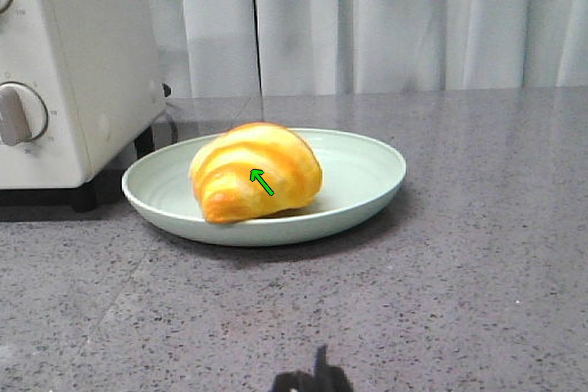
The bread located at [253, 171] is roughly 0.078 metres across.
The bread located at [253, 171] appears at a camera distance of 0.315 metres.
